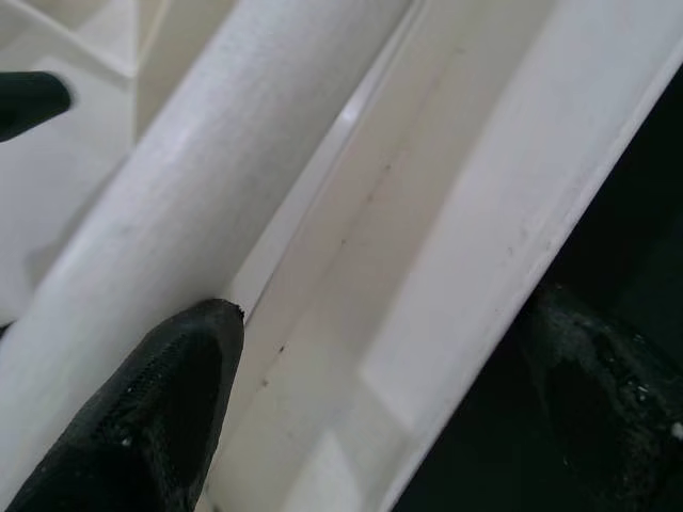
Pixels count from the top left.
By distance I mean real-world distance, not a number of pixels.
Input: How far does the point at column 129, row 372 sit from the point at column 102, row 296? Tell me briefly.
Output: It comes to 0.8 in.
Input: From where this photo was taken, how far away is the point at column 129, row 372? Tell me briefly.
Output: I'd estimate 2.8 in.
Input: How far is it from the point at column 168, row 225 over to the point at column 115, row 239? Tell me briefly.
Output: Close to 0.4 in.
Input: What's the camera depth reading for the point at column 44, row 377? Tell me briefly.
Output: Its depth is about 3.5 in.
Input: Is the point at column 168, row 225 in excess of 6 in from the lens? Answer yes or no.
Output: no
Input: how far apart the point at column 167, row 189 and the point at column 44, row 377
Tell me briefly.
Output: About 1.9 in, straight-line.
